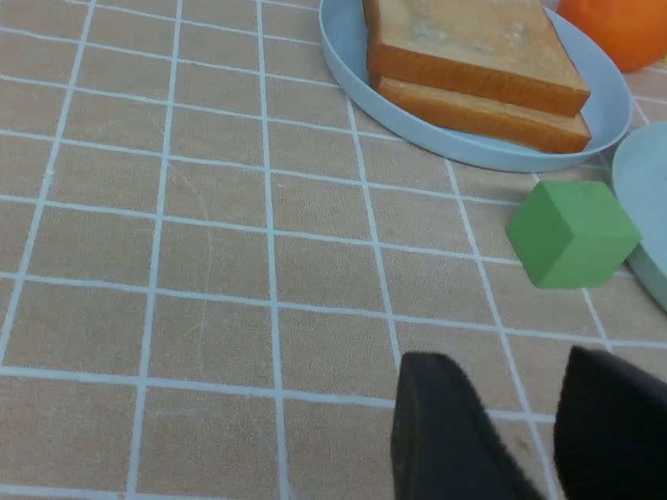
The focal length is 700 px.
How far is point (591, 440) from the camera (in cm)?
10.4
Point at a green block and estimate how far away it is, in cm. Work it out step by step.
Location: (573, 236)
Edges: (536, 186), (603, 282)
Apparent size = sqrt((603 - 536)^2 + (282 - 186)^2) = 117 px
True size: about 5.3 cm
Distance = focal length * true size / apparent size = 700 * 5.3 / 117 = 31.7 cm
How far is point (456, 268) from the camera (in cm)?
31.1
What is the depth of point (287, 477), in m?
0.230
